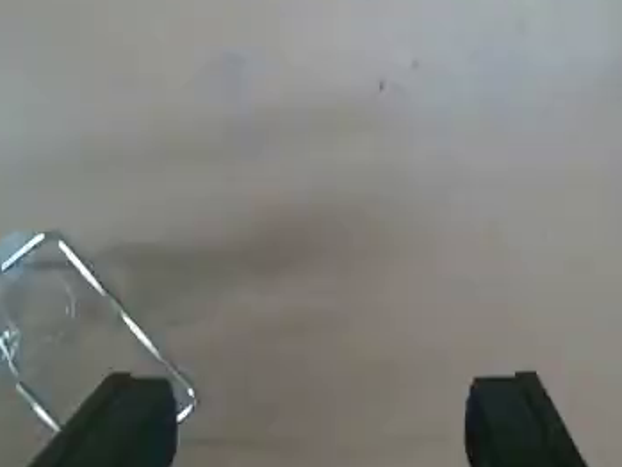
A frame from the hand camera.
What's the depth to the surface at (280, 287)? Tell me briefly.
Measured from the camera, the surface at (280, 287) is 60.1cm away.
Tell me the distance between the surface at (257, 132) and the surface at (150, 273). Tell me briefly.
The straight-line distance between the surface at (257, 132) and the surface at (150, 273) is 15.3cm.
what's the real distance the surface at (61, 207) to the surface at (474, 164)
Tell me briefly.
The distance from the surface at (61, 207) to the surface at (474, 164) is 34.9cm.
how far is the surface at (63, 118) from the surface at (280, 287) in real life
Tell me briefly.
distance from the surface at (280, 287) to the surface at (63, 118) is roughly 22.9cm
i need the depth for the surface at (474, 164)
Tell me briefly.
From the viewpoint of this photo, the surface at (474, 164) is 56.3cm away.
